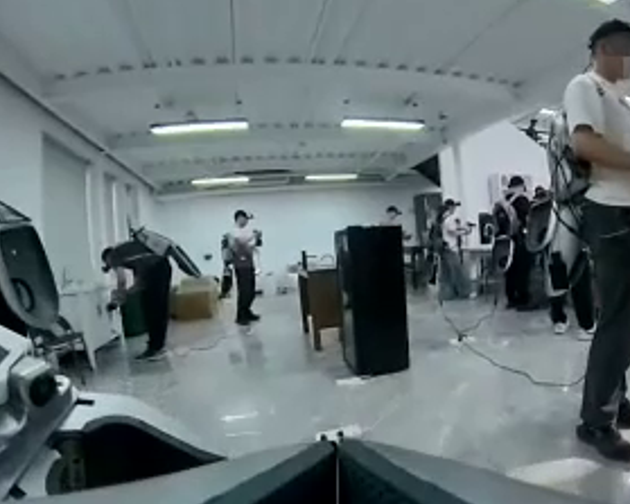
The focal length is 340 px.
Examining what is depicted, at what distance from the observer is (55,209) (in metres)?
3.630

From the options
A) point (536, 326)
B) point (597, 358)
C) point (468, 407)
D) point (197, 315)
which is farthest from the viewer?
point (197, 315)

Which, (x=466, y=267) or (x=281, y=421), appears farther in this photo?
(x=466, y=267)

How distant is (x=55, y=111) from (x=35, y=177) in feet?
2.635

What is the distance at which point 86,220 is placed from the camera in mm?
4454

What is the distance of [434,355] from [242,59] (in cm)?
336.6

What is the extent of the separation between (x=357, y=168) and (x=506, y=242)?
2.426 meters

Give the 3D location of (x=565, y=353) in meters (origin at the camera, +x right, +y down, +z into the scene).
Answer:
(1.889, 0.758, 2.132)

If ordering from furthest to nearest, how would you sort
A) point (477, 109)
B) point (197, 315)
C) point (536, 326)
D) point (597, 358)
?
point (197, 315) > point (477, 109) > point (536, 326) > point (597, 358)

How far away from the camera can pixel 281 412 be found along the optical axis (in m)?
1.907

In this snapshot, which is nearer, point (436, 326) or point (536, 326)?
point (536, 326)

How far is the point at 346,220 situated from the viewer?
512.8cm

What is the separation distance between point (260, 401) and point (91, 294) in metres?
2.390

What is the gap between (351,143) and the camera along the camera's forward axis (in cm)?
484.8

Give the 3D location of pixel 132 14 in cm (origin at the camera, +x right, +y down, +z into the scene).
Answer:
(-148.4, -190.5, 229.8)

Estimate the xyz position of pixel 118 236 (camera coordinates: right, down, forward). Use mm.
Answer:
(-3048, -265, 4960)

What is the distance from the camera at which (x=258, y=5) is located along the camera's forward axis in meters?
2.437

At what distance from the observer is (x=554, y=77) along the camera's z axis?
326.6 cm

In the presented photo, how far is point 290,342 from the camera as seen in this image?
349.4 centimetres

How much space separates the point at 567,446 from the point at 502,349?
1.412 m

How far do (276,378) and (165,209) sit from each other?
12.074 feet

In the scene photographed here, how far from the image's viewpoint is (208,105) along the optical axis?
4133 mm

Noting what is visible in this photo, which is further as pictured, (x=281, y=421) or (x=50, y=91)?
(x=50, y=91)
